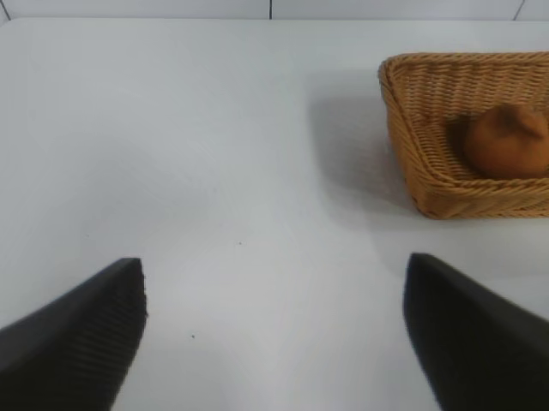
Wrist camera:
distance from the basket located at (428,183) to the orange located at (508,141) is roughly 12 centimetres
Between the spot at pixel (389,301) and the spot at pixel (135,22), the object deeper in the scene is the spot at pixel (135,22).
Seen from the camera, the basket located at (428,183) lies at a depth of 38 centimetres.
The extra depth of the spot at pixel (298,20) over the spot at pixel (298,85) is 10 centimetres.
